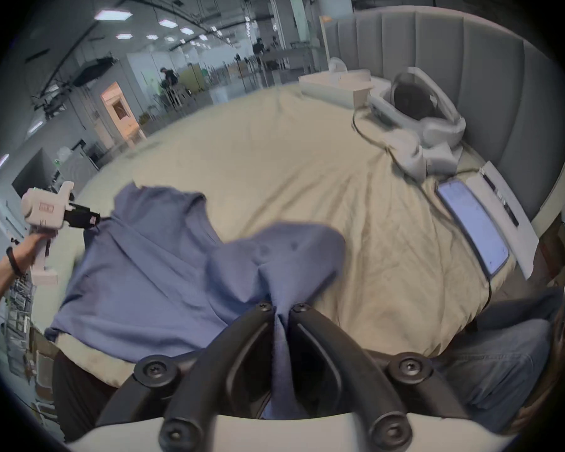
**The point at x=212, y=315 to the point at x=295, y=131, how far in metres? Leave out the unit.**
0.388

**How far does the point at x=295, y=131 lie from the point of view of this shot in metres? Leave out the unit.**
0.373

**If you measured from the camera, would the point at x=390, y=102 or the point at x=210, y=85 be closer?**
point at x=390, y=102

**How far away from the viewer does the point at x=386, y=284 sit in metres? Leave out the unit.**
0.160

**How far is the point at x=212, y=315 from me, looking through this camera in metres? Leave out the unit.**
0.162

